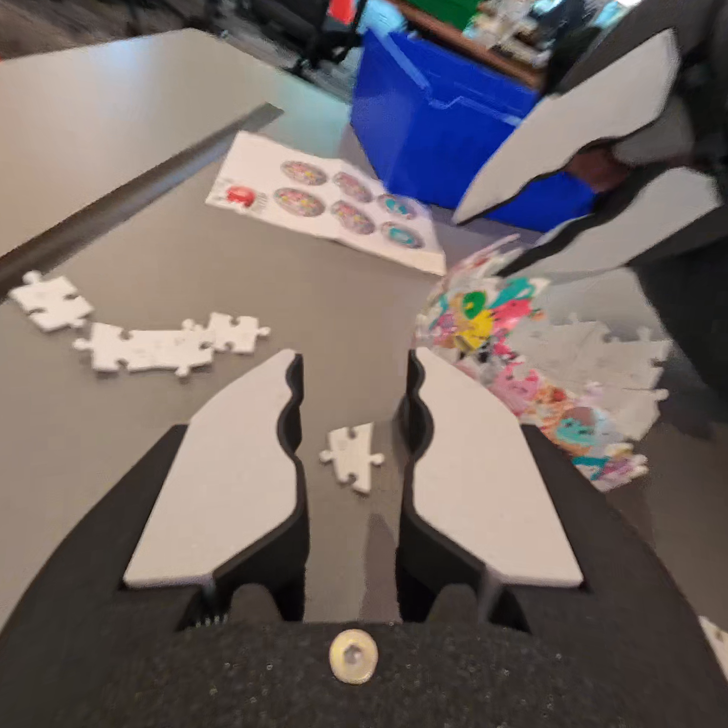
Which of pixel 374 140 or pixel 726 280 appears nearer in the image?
pixel 726 280

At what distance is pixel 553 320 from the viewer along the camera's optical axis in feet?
1.138

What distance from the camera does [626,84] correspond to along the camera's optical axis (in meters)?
0.157

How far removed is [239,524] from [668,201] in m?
0.204

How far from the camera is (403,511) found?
72mm

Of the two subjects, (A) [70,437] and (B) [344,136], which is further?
(B) [344,136]

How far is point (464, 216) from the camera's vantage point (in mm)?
180

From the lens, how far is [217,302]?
0.244 m

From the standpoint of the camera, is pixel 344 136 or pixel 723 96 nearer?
pixel 723 96

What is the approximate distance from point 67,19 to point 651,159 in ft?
9.594

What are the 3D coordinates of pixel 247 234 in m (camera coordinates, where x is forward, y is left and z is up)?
(0.301, 0.089, 0.097)

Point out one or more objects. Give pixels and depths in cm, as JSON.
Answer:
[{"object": "blue bin", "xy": [438, 117], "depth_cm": 38.0}, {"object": "printed instruction sheet", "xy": [322, 203], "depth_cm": 37.1}, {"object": "half-built puzzle ball", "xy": [545, 370], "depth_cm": 14.2}]

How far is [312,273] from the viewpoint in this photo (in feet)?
0.978

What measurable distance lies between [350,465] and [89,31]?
284.3 cm

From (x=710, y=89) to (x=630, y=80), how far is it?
0.031 meters

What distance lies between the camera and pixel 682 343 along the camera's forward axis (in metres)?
0.345

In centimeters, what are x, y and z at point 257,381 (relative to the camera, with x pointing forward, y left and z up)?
(10.7, 3.0, -0.5)

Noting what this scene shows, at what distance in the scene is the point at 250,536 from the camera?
66mm
